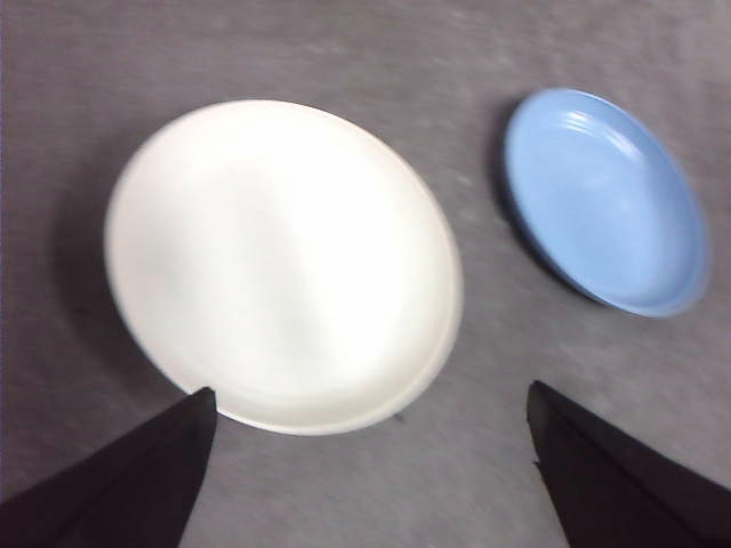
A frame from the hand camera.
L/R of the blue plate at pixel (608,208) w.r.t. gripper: right
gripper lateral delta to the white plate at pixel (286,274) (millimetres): 55 to the left
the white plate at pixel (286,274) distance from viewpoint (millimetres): 316
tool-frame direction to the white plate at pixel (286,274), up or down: down
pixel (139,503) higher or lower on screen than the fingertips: lower
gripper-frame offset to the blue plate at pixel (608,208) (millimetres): 203 to the right; 34 down; 341 forward
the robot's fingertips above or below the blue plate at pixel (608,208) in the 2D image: below
